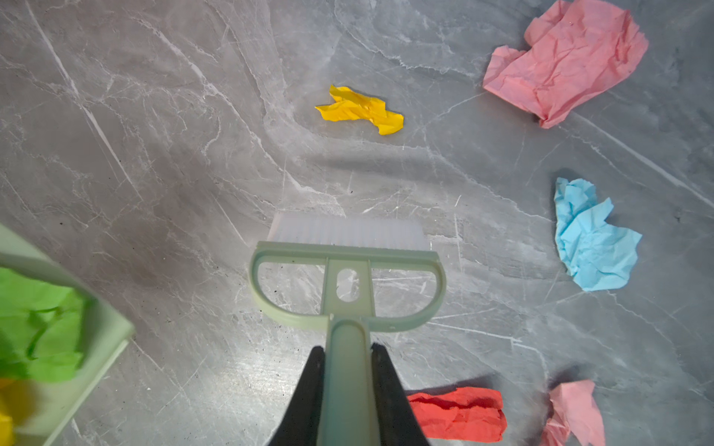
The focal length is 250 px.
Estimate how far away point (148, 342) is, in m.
0.257
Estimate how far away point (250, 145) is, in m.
0.265
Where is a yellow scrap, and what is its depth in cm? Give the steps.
Pixel: (361, 110)
Endpoints: (334, 103), (403, 121)
Size in the image = sqrt((403 - 334)^2 + (121 - 103)^2) = 71 px
True size: about 7.0 cm
Distance from the camera = focal length * true size / size in the image = 250 * 7.0 / 71 = 24.6 cm
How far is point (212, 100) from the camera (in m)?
0.273
